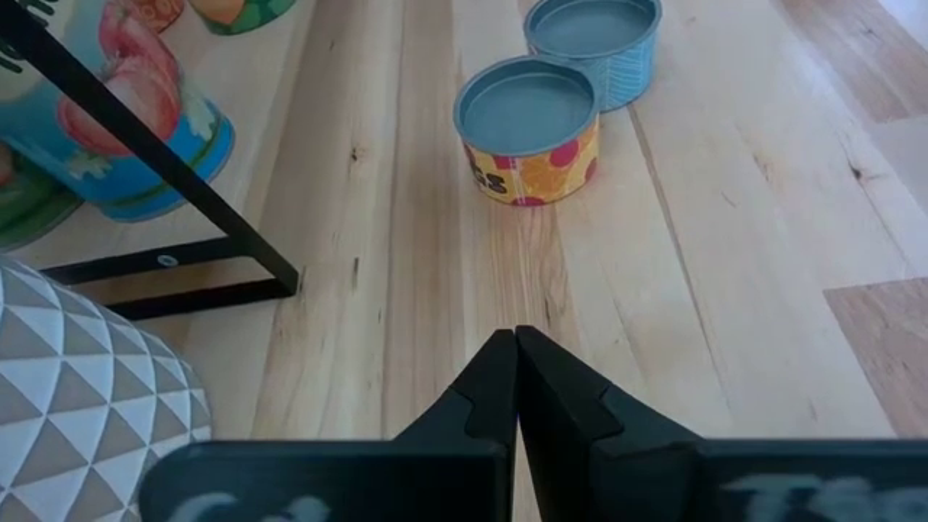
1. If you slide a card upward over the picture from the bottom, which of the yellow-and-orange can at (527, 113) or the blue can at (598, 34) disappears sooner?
the yellow-and-orange can
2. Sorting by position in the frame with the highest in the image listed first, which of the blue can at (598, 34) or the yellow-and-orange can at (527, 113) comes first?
the blue can
